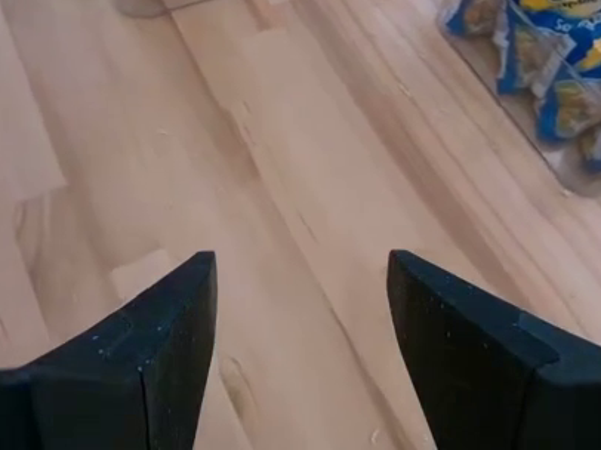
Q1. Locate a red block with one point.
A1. not in the image

